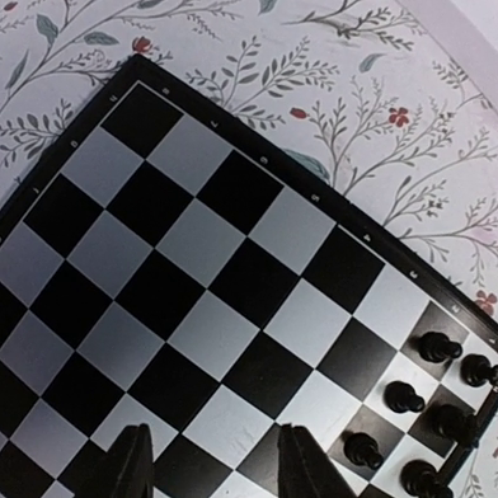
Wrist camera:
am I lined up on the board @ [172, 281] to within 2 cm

No

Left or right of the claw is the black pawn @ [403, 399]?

Relative to the gripper, the black pawn @ [403, 399] is on the right.

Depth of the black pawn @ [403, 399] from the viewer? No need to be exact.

Measured from the camera, the black pawn @ [403, 399] is 18 cm away.

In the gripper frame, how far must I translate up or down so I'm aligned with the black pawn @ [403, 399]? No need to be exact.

The up/down offset of the black pawn @ [403, 399] from the tool axis, in the tool frame, is 7 cm down.

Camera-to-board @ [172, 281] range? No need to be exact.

Along the camera's viewing axis, the board @ [172, 281] is 20 cm out.

